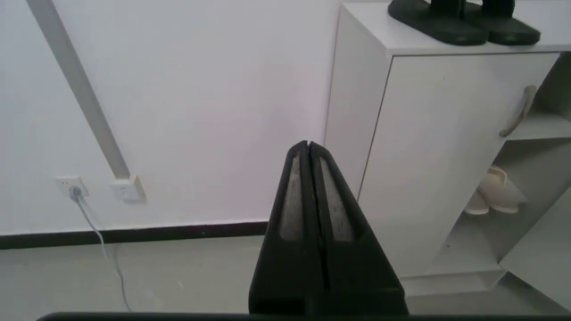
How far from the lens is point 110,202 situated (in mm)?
958

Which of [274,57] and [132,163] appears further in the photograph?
[132,163]

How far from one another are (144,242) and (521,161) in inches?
49.96

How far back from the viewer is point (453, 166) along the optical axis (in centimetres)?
58.4

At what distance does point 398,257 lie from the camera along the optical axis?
0.811 metres

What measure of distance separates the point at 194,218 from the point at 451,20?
0.938m

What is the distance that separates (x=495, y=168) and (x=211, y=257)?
992 mm

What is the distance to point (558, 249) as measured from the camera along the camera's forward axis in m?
0.733

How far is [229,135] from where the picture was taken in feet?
2.759

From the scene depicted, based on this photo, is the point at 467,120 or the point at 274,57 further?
the point at 274,57

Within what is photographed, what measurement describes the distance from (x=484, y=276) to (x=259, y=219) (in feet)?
2.747

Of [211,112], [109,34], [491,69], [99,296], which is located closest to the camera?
[491,69]

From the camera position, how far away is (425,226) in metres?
0.717

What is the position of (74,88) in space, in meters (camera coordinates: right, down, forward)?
(-0.504, -0.184, 0.699)

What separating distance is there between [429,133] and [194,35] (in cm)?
55.0

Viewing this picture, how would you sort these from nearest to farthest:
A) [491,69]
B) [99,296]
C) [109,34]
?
[491,69] < [109,34] < [99,296]

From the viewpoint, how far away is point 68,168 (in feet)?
2.809

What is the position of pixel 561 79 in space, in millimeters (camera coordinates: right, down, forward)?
(692, -209, 703)

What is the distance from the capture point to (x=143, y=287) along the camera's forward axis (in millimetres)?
979

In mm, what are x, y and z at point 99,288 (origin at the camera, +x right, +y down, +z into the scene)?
(-616, 420, 971)

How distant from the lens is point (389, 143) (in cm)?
52.1

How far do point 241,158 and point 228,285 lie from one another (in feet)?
1.485

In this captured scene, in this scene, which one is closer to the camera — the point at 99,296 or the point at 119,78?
the point at 119,78
